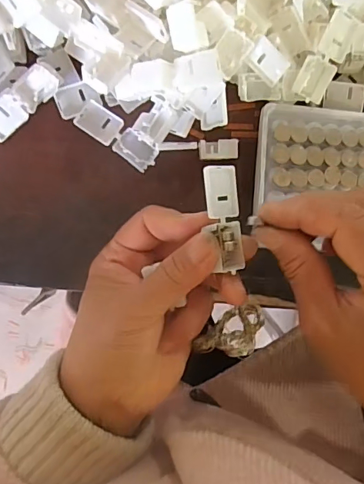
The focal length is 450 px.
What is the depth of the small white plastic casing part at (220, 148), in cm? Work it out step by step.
Endpoints: (198, 150), (238, 148)
Real size ~ 2.7 cm
Size in the image = sqrt((238 - 198)**2 + (150 - 148)**2) = 40 px
Distance = focal length * real size / size in the image = 450 * 2.7 / 40 = 30.4 cm
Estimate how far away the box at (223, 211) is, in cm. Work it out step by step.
Endpoints: (216, 165), (227, 273)
Real size ~ 5.7 cm
Size in the image = sqrt((227 - 216)**2 + (273 - 165)**2) = 109 px
Distance = focal length * real size / size in the image = 450 * 5.7 / 109 = 23.5 cm
